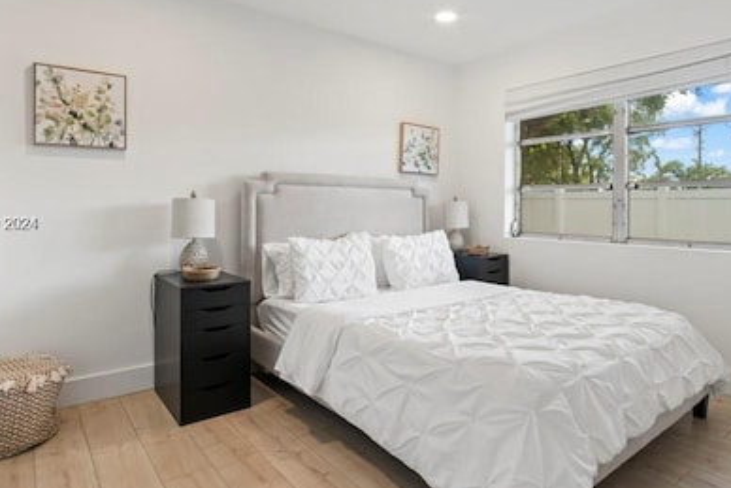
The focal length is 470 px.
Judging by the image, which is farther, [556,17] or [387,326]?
[556,17]

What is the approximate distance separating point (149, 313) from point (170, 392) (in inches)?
23.4

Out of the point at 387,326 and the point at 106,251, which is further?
the point at 106,251

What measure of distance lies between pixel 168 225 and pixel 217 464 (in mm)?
1594

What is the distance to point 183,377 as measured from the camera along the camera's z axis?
106 inches

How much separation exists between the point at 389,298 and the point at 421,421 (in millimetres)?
1298

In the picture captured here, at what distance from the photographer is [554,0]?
3.09 metres

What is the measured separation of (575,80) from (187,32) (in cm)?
286

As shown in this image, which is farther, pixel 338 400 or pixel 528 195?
pixel 528 195

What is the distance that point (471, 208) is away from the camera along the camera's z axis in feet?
14.8

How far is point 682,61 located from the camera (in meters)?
2.90

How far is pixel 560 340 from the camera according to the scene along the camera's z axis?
6.68 ft

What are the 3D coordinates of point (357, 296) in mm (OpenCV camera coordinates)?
(-36, 343, 3189)

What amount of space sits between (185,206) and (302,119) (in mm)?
1246

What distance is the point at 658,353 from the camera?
2028mm

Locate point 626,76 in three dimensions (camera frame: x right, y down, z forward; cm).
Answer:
(190, -122, 320)

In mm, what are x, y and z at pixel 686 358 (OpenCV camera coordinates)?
(1558, 550, 2162)

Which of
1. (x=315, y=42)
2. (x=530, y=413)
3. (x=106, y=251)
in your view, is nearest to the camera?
(x=530, y=413)

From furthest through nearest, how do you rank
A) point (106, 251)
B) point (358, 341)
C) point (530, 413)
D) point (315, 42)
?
1. point (315, 42)
2. point (106, 251)
3. point (358, 341)
4. point (530, 413)

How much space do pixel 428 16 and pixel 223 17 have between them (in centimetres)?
147

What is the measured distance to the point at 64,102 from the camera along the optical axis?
9.38 feet

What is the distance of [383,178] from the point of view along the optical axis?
4136 mm

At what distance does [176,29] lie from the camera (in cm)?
317
